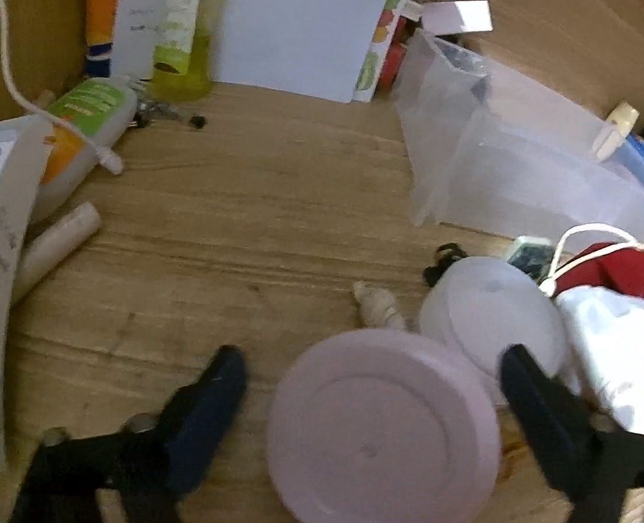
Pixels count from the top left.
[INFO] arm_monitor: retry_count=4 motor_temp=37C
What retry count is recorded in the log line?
4
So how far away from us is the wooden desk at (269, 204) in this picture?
7.2 in
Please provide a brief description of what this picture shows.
The picture shows a wooden surface viewed from a gripper, with a round-lidded object near the jaws and assorted bottles, papers, fabric items and a clear plastic bin around it.
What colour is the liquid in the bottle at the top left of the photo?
Yellow-green.
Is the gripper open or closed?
The gripper is open.
